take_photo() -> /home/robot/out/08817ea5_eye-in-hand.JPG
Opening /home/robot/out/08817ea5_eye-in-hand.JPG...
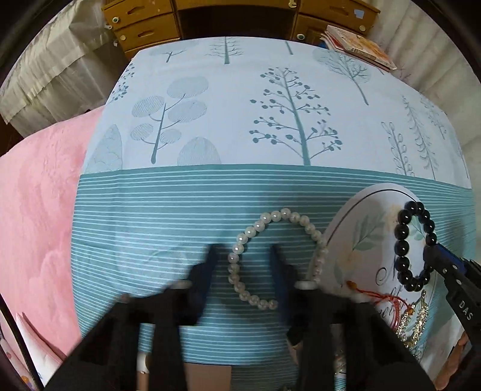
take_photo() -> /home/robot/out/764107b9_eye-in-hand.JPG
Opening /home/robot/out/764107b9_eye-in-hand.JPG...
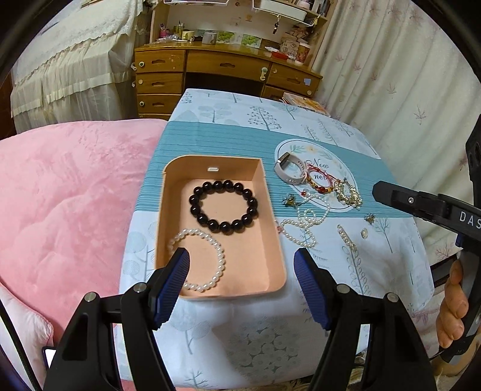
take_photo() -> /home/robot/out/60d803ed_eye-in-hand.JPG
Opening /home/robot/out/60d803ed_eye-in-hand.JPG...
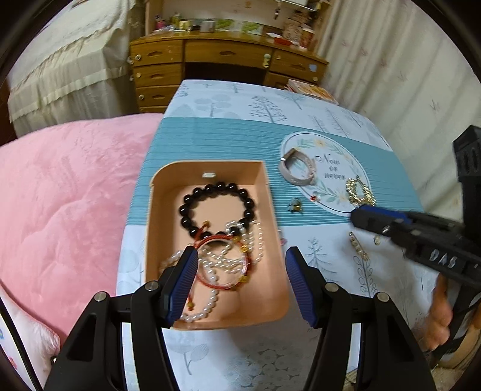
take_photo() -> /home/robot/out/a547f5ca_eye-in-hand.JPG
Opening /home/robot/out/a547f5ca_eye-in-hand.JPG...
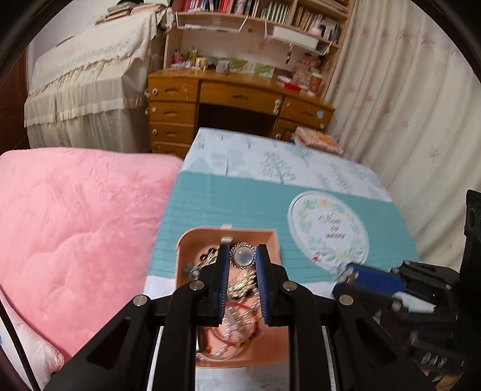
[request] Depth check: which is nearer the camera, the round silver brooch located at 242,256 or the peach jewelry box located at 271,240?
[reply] The round silver brooch.
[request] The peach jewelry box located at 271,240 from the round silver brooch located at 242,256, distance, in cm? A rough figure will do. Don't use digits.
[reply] Fourteen centimetres.
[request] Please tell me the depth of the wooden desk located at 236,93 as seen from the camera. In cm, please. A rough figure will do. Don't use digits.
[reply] Ninety-four centimetres.
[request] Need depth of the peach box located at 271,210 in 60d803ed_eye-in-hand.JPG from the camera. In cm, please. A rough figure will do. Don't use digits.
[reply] Nineteen centimetres.
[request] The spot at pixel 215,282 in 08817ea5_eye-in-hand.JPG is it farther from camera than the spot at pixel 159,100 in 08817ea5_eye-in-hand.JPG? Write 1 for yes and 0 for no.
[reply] 0
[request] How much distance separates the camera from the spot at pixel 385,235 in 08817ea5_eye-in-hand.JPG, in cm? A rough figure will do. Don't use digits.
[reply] Twelve centimetres.
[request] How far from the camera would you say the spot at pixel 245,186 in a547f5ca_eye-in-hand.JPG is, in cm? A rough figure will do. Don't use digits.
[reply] Thirty-eight centimetres.
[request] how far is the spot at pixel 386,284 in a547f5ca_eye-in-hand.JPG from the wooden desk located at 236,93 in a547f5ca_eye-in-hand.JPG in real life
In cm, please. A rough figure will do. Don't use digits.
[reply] One hundred eleven centimetres.
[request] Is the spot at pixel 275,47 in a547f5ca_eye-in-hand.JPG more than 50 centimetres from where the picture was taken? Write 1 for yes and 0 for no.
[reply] 1
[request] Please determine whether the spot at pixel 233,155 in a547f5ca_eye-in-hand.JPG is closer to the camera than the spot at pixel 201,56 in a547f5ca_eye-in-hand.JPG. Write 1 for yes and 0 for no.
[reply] 1
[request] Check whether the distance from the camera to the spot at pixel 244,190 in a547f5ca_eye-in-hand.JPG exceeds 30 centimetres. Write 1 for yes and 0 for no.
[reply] 1
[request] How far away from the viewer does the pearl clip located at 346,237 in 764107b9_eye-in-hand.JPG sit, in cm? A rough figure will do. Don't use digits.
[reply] Twenty-seven centimetres.
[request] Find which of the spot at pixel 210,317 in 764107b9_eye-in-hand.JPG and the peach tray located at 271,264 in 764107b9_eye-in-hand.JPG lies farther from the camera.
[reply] The peach tray located at 271,264 in 764107b9_eye-in-hand.JPG.
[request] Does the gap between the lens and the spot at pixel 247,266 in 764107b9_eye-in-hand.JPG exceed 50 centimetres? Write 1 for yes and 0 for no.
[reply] 0
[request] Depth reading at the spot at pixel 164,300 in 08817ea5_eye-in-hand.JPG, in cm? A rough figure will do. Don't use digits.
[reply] Seven centimetres.
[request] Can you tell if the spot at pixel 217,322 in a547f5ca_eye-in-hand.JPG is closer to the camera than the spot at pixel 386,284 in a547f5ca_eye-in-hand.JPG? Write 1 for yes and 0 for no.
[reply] 1
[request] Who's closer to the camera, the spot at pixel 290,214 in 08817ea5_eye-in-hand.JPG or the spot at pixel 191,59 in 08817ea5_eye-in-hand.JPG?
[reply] The spot at pixel 290,214 in 08817ea5_eye-in-hand.JPG.
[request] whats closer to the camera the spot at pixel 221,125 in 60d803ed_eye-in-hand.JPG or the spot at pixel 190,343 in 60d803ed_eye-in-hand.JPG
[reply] The spot at pixel 190,343 in 60d803ed_eye-in-hand.JPG.
